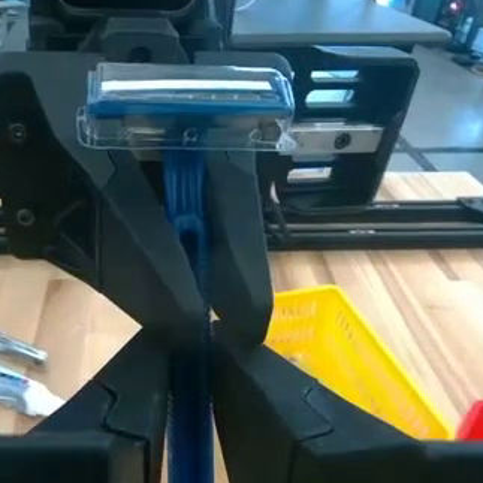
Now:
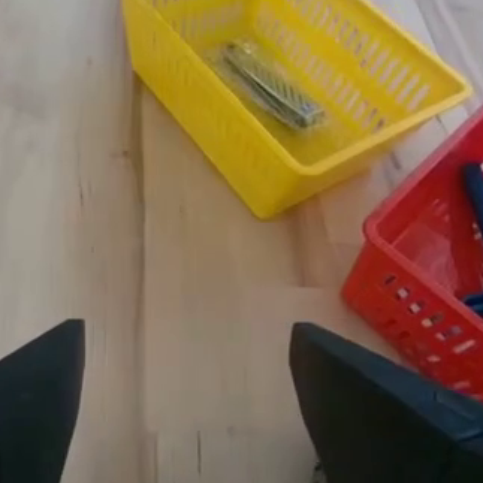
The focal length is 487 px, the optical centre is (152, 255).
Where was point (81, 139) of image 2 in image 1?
hidden
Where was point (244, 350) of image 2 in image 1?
out of view
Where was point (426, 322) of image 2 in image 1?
out of view
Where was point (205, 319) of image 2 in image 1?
out of view
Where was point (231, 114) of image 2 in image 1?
hidden
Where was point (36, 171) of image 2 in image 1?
out of view
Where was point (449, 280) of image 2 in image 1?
out of view
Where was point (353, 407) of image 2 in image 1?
on the gripper
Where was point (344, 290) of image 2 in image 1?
out of view
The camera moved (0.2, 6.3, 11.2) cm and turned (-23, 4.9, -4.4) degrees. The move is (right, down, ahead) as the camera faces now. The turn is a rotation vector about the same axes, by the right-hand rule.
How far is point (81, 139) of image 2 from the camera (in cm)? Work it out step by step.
In image 1: hidden, so can't triangulate
Depth by eye ≈ 25.7 cm
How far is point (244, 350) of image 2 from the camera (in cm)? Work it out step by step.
In image 1: out of view, so can't triangulate
Depth by eye ≈ 20.8 cm
